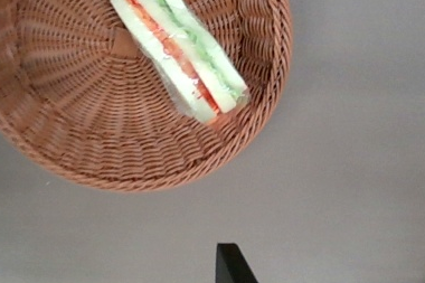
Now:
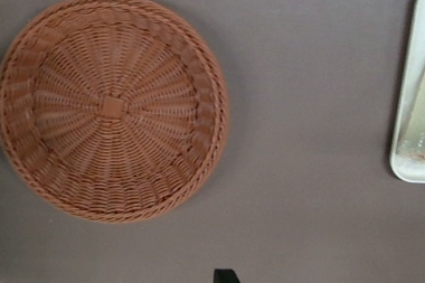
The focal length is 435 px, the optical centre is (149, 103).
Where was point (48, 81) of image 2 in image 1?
[37, 7]
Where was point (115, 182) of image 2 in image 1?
[130, 139]
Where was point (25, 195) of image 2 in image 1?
[13, 153]
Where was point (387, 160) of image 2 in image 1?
out of view
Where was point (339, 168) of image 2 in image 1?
[413, 118]
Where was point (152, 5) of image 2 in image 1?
out of view
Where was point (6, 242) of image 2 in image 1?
out of view
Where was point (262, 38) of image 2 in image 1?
out of view
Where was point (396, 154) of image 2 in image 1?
out of view
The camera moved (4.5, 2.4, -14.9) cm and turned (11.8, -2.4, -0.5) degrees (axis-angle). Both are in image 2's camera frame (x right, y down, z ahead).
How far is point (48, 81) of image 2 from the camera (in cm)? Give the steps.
Same point in image 1: (37, 7)
Lens distortion: small
Corrected for the turn = (37, 7) rotated by (-11.8, 2.4, 0.5) degrees = (59, 98)
Parallax in y = 98 − 81 = 17 px
Pixels from centre = 98 − 103 = -5 px
Depth = (focal length × move down − pixels from centre × move ahead) / parallax = (435 × 2.4 − (-5) × (-14.9)) / 17 = (1044 − 74.5) / 17 = 969.5 / 17 = 57.0 cm
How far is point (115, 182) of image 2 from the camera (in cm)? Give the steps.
Same point in image 1: (130, 139)
Lens distortion: small
Corrected for the turn = (130, 139) rotated by (-11.8, 2.4, 0.5) degrees = (147, 232)
Parallax in y = 232 − 182 = 50 px
Pixels from centre = 232 − 103 = 129 px
Depth = (focal length × move down − pixels from centre × move ahead) / parallax = (435 × 2.4 − 129 × (-14.9)) / 50 = (1044 − (-1922.1)) / 50 = 2966.1 / 50 = 59.3 cm
